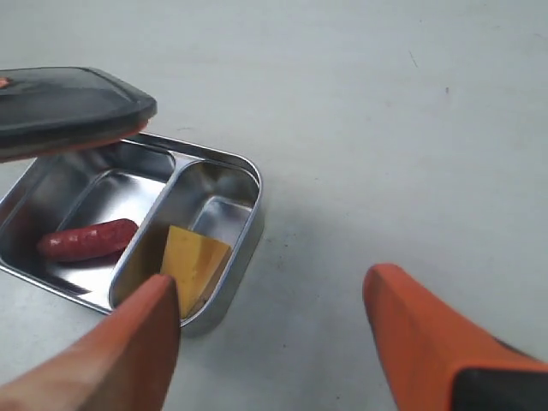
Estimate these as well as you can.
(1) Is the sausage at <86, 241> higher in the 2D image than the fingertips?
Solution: Yes.
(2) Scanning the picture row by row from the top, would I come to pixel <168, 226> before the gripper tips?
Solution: Yes.
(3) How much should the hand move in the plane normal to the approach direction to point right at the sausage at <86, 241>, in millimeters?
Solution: The in-plane displacement from the gripper axis to the sausage at <86, 241> amounts to 159 mm to the left and 97 mm down.
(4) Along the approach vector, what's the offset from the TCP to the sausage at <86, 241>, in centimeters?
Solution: The forward distance from the fingertips along the tool axis to the sausage at <86, 241> is 22.7 cm.
